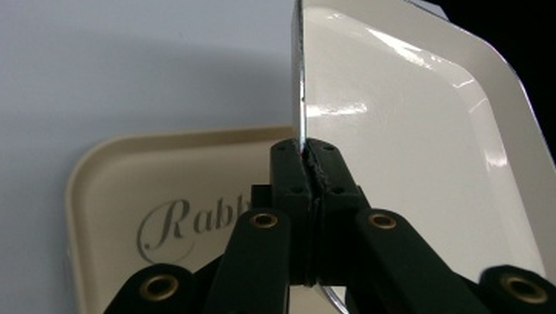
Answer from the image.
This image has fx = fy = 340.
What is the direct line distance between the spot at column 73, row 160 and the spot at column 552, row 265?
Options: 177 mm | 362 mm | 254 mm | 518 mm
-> 254 mm
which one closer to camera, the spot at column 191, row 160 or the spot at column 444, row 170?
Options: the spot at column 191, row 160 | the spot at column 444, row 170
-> the spot at column 444, row 170
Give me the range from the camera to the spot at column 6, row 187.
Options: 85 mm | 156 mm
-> 156 mm
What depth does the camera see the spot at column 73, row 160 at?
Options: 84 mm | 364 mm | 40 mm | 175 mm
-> 175 mm
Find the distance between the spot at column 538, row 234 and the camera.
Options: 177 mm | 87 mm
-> 177 mm
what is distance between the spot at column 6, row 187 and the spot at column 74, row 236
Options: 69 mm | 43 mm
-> 43 mm
